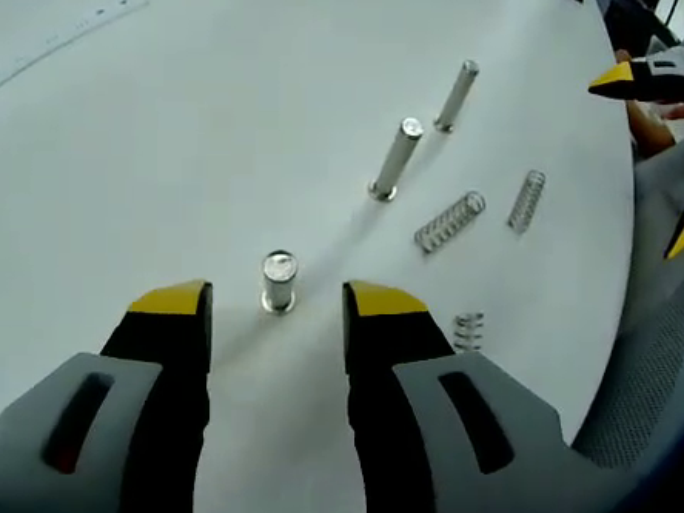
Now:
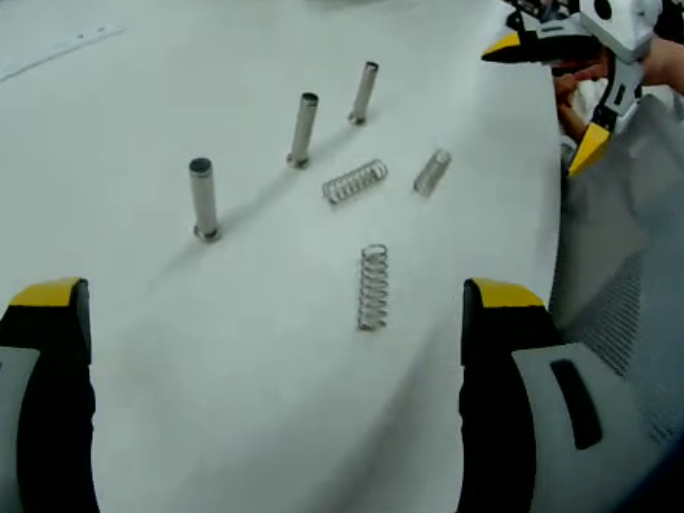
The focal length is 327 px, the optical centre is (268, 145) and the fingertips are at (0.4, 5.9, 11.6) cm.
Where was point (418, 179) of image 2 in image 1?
[512, 212]
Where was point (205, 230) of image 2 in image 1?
[277, 305]
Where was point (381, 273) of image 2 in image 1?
[475, 341]
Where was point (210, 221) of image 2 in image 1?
[283, 298]
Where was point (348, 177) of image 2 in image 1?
[444, 220]
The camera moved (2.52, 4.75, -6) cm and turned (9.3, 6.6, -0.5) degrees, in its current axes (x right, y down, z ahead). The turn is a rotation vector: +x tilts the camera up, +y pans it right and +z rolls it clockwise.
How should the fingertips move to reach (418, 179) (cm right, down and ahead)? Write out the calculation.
In image 1: (512, 212)
Lens distortion: too large to triangulate
Depth by eye: about 23.4 cm
Right of the camera: about 11.6 cm
Down from the camera: about 2.7 cm
Offset = (right, down, depth) - fingertips = (11.6, 2.7, 23.4) - (0.4, 5.9, 11.6) = (11.2, -3.2, 11.8) cm
Between the fingers? no
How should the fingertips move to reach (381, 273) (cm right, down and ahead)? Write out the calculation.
In image 1: (475, 341)
Lens distortion: too large to triangulate
Depth by eye: about 18.2 cm
Right of the camera: about 6.9 cm
Down from the camera: about 7.9 cm
Offset = (right, down, depth) - fingertips = (6.9, 7.9, 18.2) - (0.4, 5.9, 11.6) = (6.5, 2.0, 6.6) cm
Between the fingers? no
